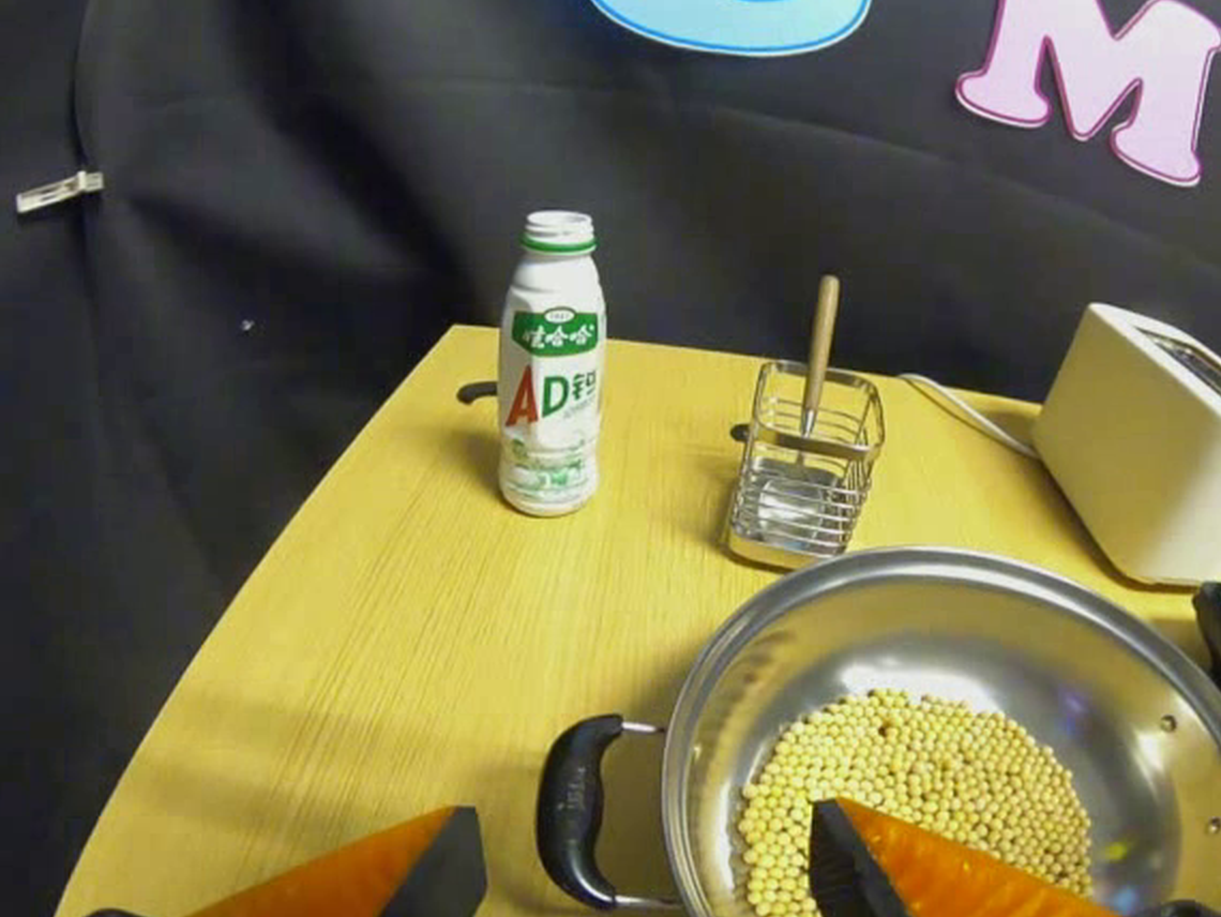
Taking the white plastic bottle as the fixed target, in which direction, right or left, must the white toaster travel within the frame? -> Left
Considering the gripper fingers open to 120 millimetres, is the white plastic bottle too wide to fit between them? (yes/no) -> No
